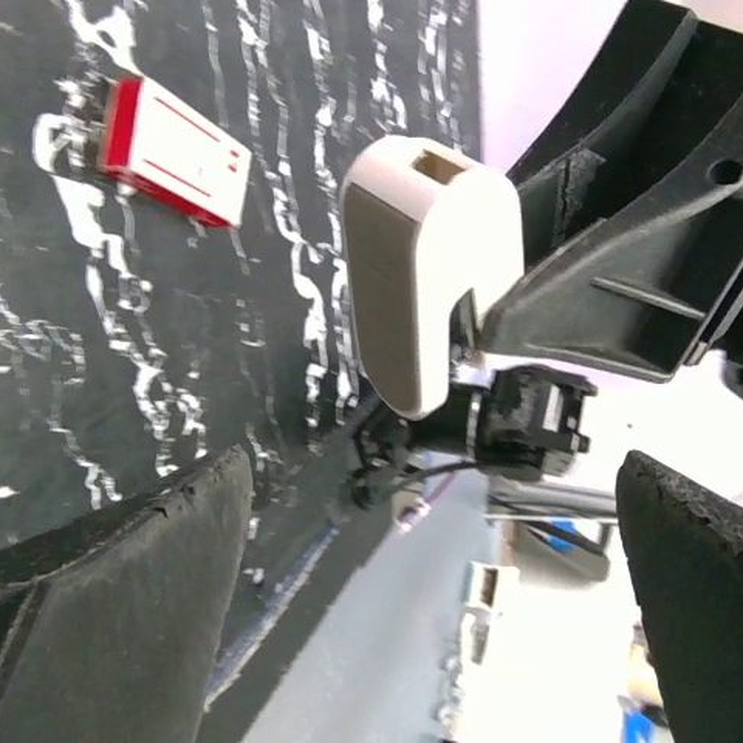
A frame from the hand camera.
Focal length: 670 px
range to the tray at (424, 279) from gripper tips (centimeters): 4
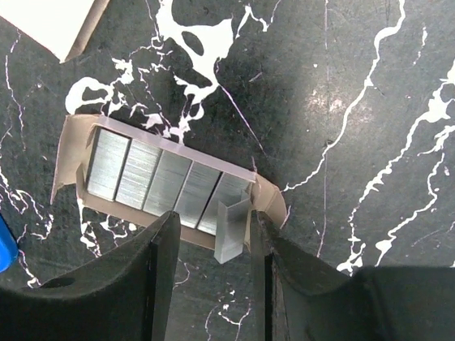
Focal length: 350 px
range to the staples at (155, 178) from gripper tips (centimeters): 3
